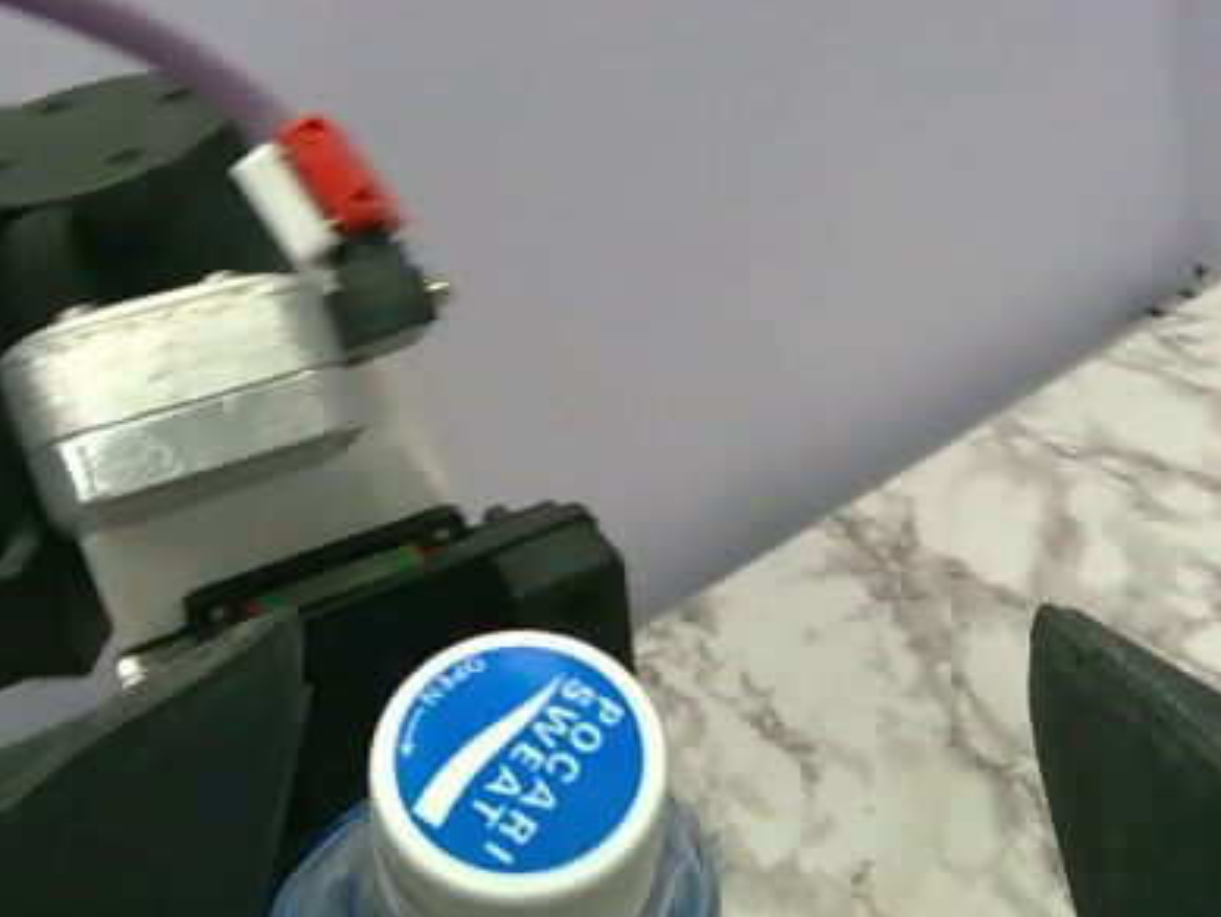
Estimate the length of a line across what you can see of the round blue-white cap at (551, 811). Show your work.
Real span ~ 2.7 cm
Endpoints: (371, 811), (663, 811)
Span in pixels = 663 - 371 = 292 px
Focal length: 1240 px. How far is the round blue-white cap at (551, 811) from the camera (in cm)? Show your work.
Depth = focal length * real span / span in pixels = 1240 * 2.7 / 292 = 11.5 cm
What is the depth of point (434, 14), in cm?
62.8
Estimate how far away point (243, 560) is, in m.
0.203
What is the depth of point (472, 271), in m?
0.701
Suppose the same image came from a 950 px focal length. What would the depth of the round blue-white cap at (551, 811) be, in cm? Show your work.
Depth = focal length * real span / span in pixels = 950 * 2.7 / 292 = 8.8 cm
